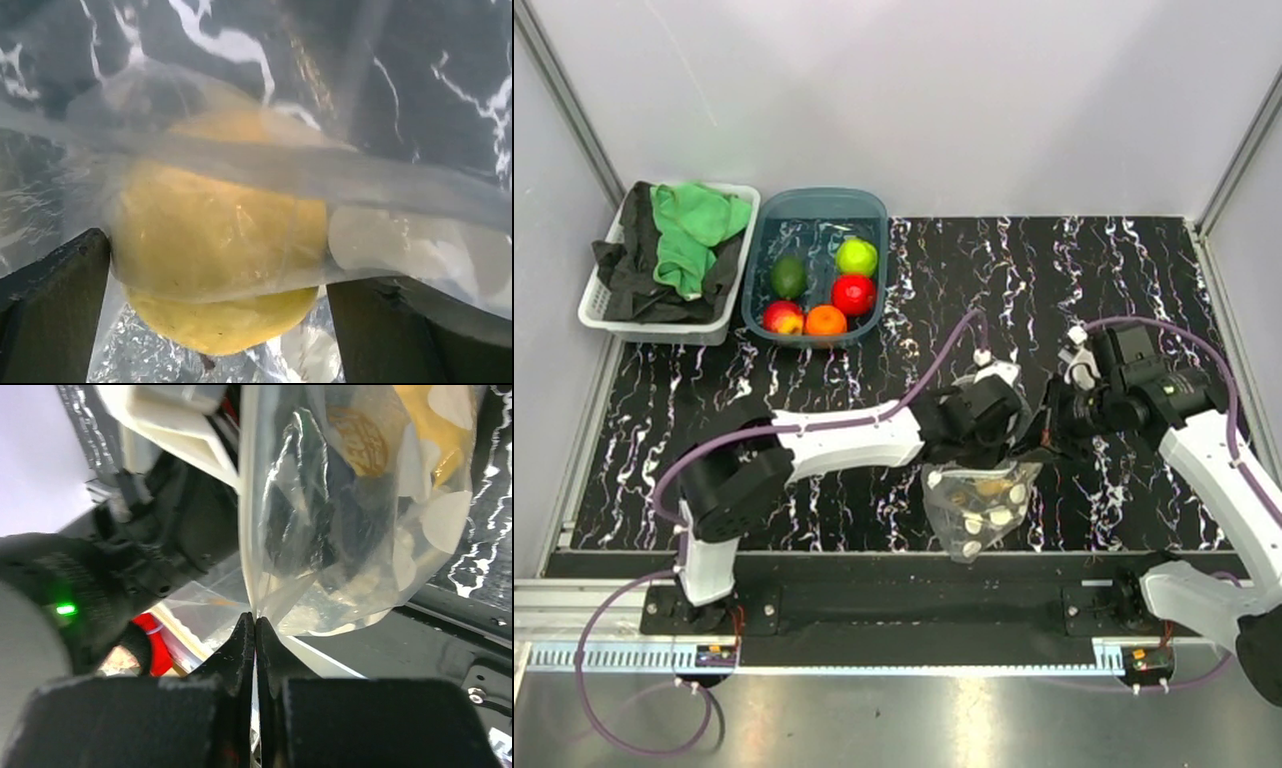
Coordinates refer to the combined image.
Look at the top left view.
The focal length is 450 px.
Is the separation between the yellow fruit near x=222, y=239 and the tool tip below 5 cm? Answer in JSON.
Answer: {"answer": true}
